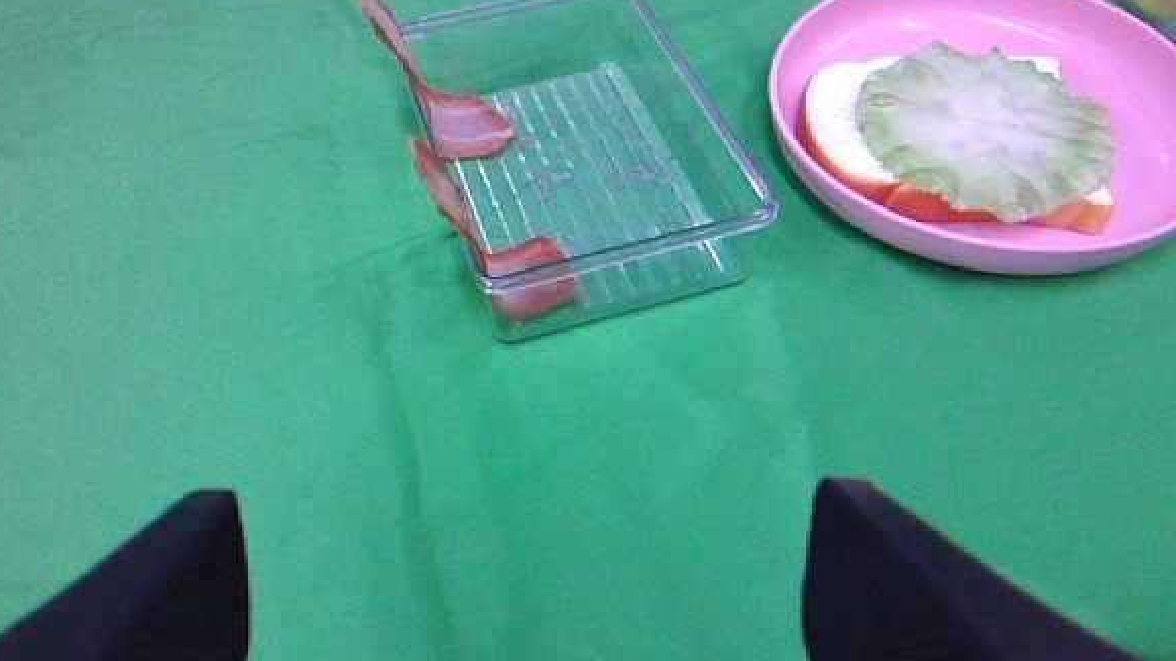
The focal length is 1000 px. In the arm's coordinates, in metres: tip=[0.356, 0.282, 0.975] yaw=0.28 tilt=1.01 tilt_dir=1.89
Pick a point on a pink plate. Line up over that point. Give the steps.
Pink plate: at (1014, 245)
Spot straight below the gripper: below the picture
Offset right in the picture ~ 0.203 m
Offset up in the picture ~ 0.231 m
Picture right, in the arm's axes = (cos(yaw), sin(yaw)) = (cos(0.28), sin(0.28)) = (0.961, 0.276)
Picture up, in the arm's axes = (-sin(yaw), cos(yaw)) = (-0.276, 0.961)
Move = offset right * picture right + offset up * picture up = 0.203 * (0.961, 0.276) + 0.231 * (-0.276, 0.961) = (0.131, 0.278) m
Goal = tip + move = (0.356, 0.282) + (0.131, 0.278) = (0.487, 0.560) m
Distance to move = sqrt(0.131**2 + 0.278**2) = 0.307 m
Lined up to begin with (within 0.02 m)? 0.307 >= 0.02, so no
